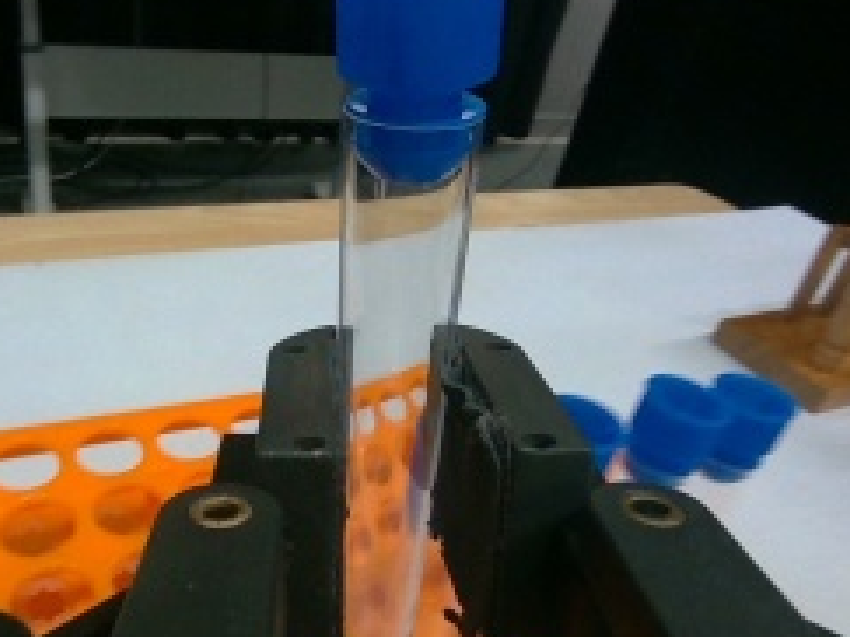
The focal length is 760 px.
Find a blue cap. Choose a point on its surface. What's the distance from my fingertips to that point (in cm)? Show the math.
Where the fingertips would meet: at (383, 419), depth ≈ 11.4 cm
Blue cap: at (764, 407), depth ≈ 15.3 cm
Forward = object depth − fingertip depth = 15.3 − 11.4 = 3.9 cm
Right of the fingertips ≈ 8.0 cm
Down from the fingertips ≈ 0.0 cm
Straight-line distance = √(forward² + right² + down²) = √(3.9² + 8.0² + 0.0²) = 8.9 cm
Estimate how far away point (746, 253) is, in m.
0.534
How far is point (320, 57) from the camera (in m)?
1.782
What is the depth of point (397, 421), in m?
0.084
